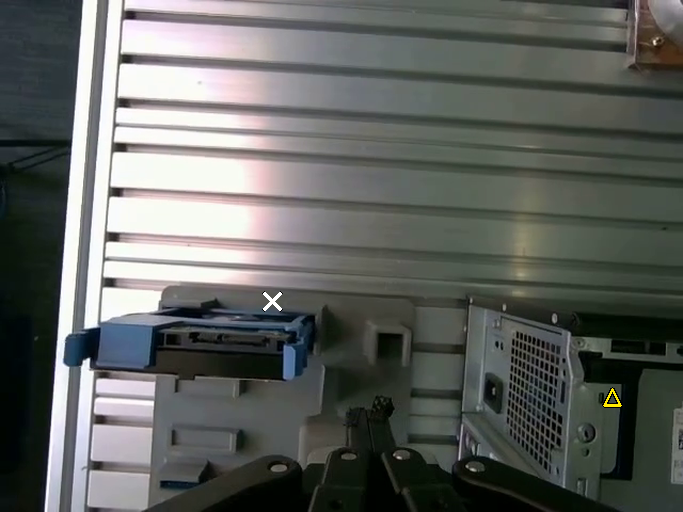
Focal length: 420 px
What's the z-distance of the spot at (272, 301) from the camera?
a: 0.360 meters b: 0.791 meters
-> a
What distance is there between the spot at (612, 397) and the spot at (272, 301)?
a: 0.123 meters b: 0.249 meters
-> b
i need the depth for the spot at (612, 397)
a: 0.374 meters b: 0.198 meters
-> b
